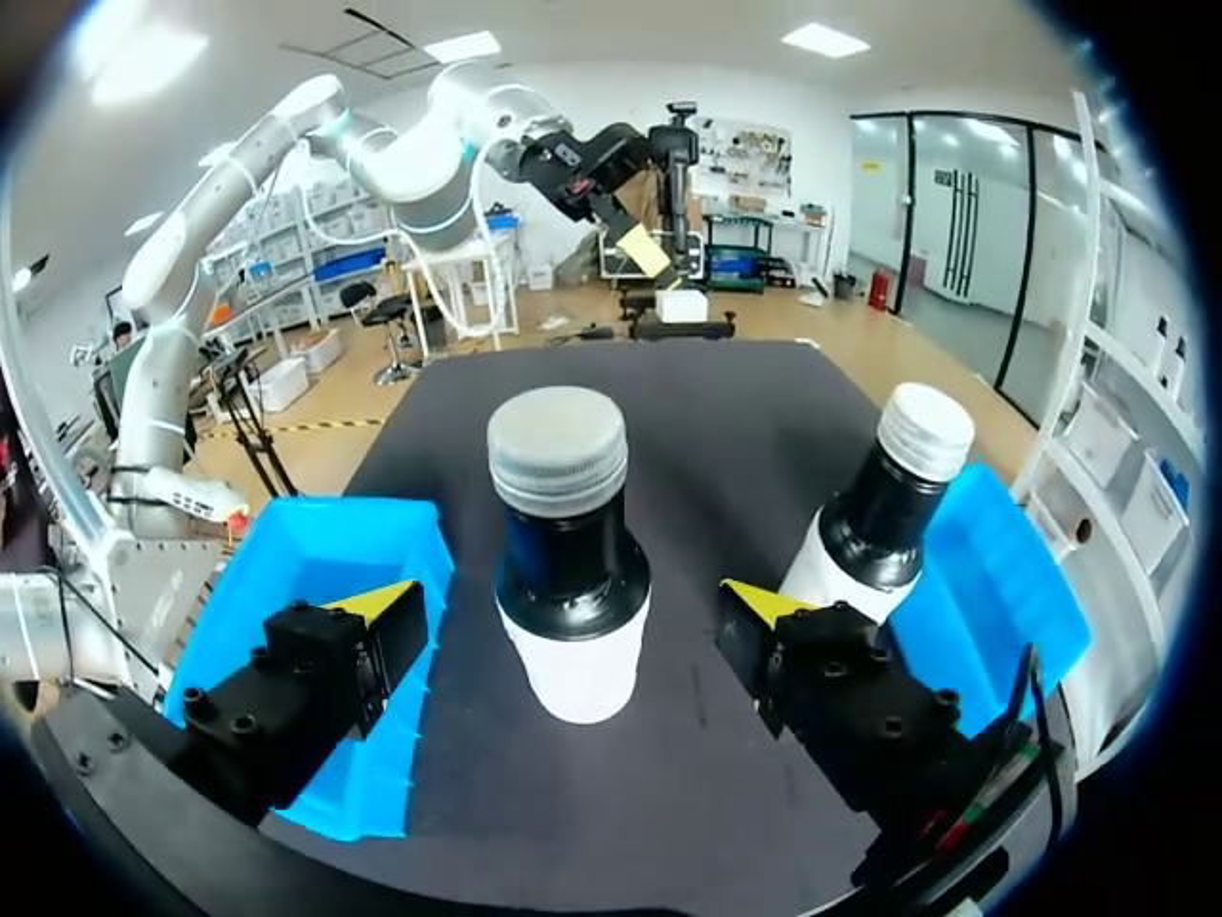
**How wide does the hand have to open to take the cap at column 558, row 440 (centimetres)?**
about 3.7 centimetres

